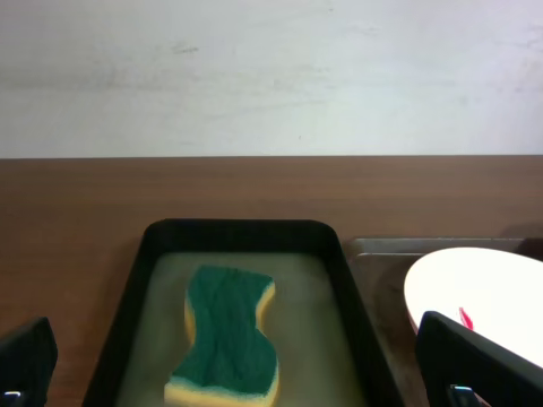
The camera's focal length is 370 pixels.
How far are the gripper fingertips from the sponge at (229, 328)? Round it.
=> 18 cm
